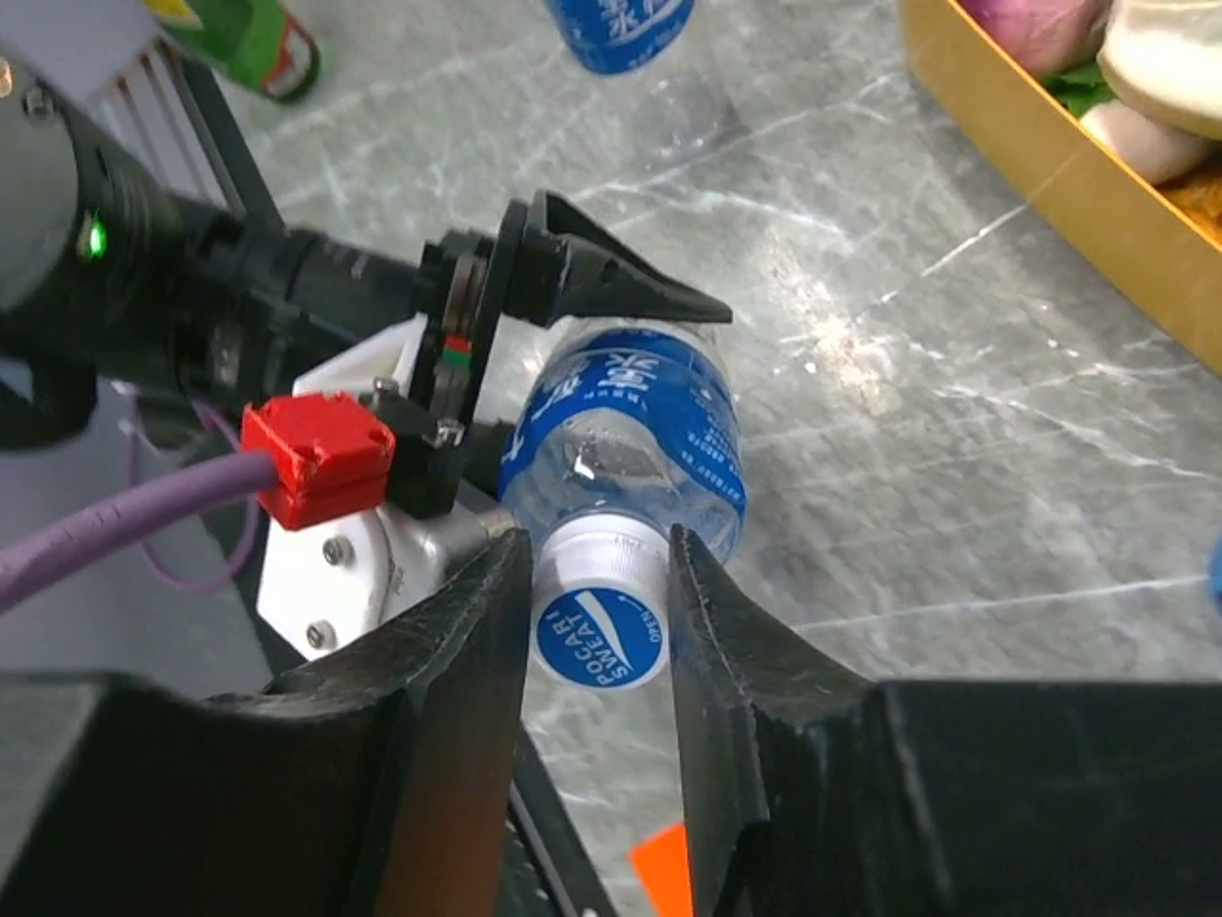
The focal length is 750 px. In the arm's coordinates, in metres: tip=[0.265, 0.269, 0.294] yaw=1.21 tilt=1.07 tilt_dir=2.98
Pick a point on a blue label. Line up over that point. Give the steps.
Blue label: pixel (596, 635)
Going straight down, the gripper lands at: (598, 547)
Error right in the image: about 0.006 m
Error up in the image: about -0.016 m
Image right, in the arm's axes = (cos(yaw), sin(yaw)) = (cos(1.21), sin(1.21)) = (0.353, 0.936)
Image up, in the arm's axes = (-sin(yaw), cos(yaw)) = (-0.936, 0.353)
Move = error right * image right + error up * image up = 0.006 * (0.353, 0.936) + (-0.016) * (-0.936, 0.353) = (0.017, 0.000) m
Target = tip + move = (0.265, 0.269) + (0.017, 0.000) = (0.282, 0.269) m
Length of the move = sqrt(0.017^2 + 0.000^2) = 0.017 m
Already lined up (within 0.02 m)? 0.017 < 0.02, so yes
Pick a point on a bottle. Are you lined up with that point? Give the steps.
Bottle: pixel (621, 453)
Going straight down, the gripper lands at: (598, 547)
Error right in the image: about 0.001 m
Error up in the image: about 0.021 m
Image right, in the arm's axes = (cos(yaw), sin(yaw)) = (cos(1.21), sin(1.21)) = (0.353, 0.936)
Image up, in the arm's axes = (-sin(yaw), cos(yaw)) = (-0.936, 0.353)
Move = error right * image right + error up * image up = 0.001 * (0.353, 0.936) + 0.021 * (-0.936, 0.353) = (-0.019, 0.008) m
Target = tip + move = (0.265, 0.269) + (-0.019, 0.008) = (0.246, 0.277) m
Length of the move = sqrt((-0.019)^2 + 0.008^2) = 0.021 m
Lined up (within 0.02 m)? 0.021 >= 0.02, so no
